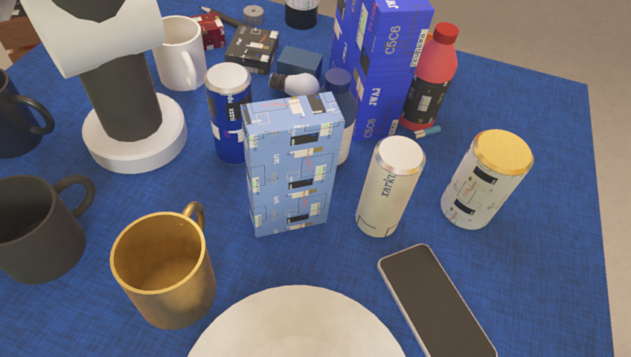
How far does the box at <253, 49> lie from the point of view of this shot? In cm, please. Roughly 67.9 cm from the viewpoint.
What distance separates the mug at <164, 264> from the box at <253, 49>? In cm, please. Roughly 37.5 cm.
What distance separates point <571, 231> from point <286, 215>? In cm, please. Somewhere around 37.2 cm.
Taking 22 cm as the threshold, is the mug at <164, 264> beyond it from the camera? yep
Find the distance between point <490, 36> and the camera. In cm, please. Close to 192.4 cm.
Along the viewing direction, how far away is point <422, 232>? In cm, please. Maybe 52.9 cm.
